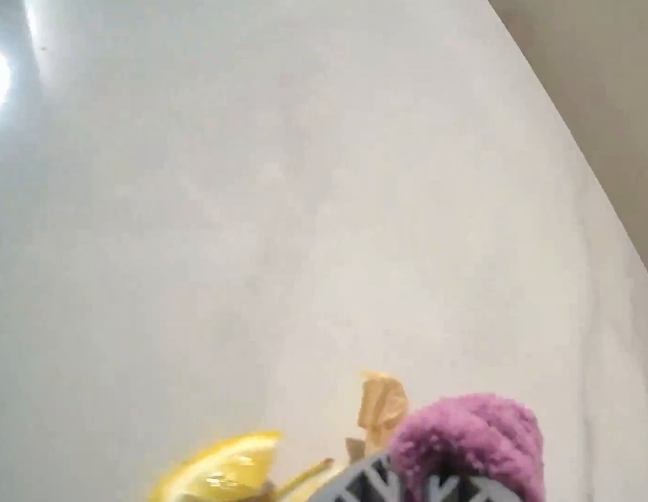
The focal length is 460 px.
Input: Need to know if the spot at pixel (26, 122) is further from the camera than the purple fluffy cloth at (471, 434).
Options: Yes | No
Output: Yes
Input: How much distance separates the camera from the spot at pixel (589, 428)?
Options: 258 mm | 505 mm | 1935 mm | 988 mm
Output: 258 mm
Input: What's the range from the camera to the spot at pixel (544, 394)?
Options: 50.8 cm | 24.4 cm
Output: 24.4 cm
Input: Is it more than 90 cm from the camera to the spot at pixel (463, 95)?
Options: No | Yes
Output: No
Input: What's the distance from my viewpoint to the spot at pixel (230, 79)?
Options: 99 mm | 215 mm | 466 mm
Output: 215 mm
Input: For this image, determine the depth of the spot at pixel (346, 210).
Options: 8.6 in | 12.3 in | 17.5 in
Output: 8.6 in
